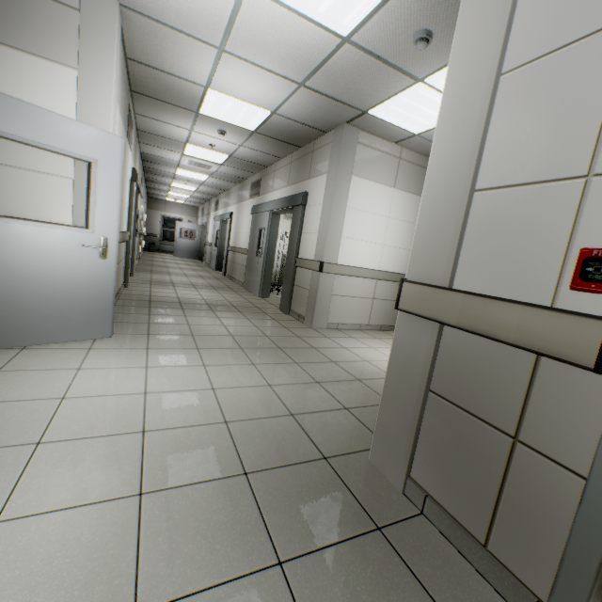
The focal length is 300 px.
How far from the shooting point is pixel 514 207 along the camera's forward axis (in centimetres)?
126

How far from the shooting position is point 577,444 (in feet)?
3.36

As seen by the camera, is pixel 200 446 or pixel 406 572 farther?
pixel 200 446

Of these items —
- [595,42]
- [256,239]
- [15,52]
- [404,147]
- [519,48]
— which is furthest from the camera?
[256,239]

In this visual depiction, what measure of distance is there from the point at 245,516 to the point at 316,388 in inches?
59.2

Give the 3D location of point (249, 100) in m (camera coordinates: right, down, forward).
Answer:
(-0.75, -2.92, 4.38)

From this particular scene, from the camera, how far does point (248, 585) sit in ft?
3.57

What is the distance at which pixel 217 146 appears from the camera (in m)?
6.70

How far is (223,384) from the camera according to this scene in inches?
103

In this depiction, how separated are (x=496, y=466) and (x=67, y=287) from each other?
11.5 ft

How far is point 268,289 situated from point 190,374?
5.02 meters

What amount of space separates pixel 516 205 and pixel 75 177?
3.69 meters

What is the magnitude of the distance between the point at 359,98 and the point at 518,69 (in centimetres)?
309

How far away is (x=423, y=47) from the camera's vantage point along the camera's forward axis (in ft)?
8.98

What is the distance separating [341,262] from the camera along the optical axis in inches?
203

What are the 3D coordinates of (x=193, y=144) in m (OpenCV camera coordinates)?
(-2.44, -3.55, 6.82)

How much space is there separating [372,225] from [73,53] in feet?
14.1

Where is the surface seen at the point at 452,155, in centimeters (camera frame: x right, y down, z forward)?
(76, -73, 150)

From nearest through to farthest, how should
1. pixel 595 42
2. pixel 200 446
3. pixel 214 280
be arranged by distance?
pixel 595 42 → pixel 200 446 → pixel 214 280

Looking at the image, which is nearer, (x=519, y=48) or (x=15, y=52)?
(x=519, y=48)

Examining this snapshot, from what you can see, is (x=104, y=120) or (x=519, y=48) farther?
(x=104, y=120)

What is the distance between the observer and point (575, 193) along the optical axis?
3.53 feet

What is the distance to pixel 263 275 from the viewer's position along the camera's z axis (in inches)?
295
